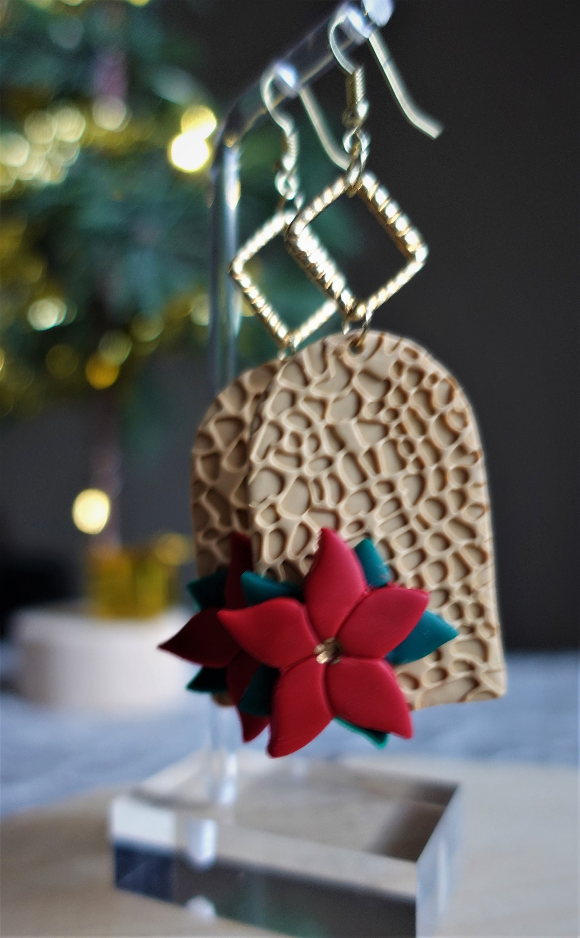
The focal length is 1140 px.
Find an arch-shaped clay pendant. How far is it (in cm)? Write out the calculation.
Position in the image: (383, 492)
Endpoints: (304, 349), (496, 695)
Size in the image = √((496 - 304)² + (695 - 349)²) = 396 px
Physical size ≈ 4.9 cm
Distance = focal length · physical size / size in the image = 1140 · 4.9 / 396 = 14.1 cm
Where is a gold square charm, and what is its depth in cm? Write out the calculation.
Position in the image: (329, 268)
Endpoints: (342, 174), (369, 319)
Size in the image = √((369 - 342)² + (319 - 174)²) = 147 px
Physical size ≈ 1.8 cm
Distance = focal length · physical size / size in the image = 1140 · 1.8 / 147 = 14.0 cm
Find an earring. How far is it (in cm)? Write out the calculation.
Position in the image: (342, 506)
Endpoints: (337, 16), (348, 725)
Size in the image = √((348 - 337)² + (725 - 16)²) = 709 px
Physical size ≈ 8.7 cm
Distance = focal length · physical size / size in the image = 1140 · 8.7 / 709 = 14.0 cm
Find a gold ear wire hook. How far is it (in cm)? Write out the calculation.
Position in the image: (289, 139)
Endpoints: (269, 68), (294, 199)
Size in the image = √((294 - 269)² + (199 - 68)²) = 133 px
Physical size ≈ 1.8 cm
Distance = focal length · physical size / size in the image = 1140 · 1.8 / 133 = 15.4 cm
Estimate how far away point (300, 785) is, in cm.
16.7
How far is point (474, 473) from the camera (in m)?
0.14
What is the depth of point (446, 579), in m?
0.14
